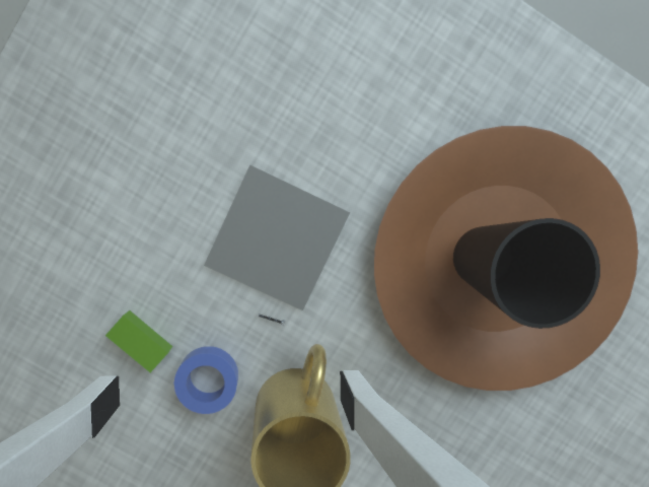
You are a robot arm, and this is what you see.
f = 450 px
* **camera range to the mug at (299, 438):** 15.6 inches
* **estimated 3D distance, point (106, 39) to the cup at (531, 269):** 15.2 inches
* **the block at (139, 341) depth from viewpoint:** 14.0 inches
